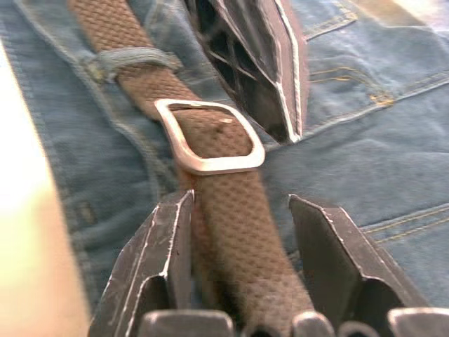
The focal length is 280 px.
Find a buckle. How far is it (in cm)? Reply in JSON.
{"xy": [201, 166], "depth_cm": 10.9}
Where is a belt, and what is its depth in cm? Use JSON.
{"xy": [247, 277], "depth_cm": 9.1}
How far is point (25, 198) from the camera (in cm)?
10.6
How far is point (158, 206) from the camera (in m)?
0.078
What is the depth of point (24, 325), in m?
0.090
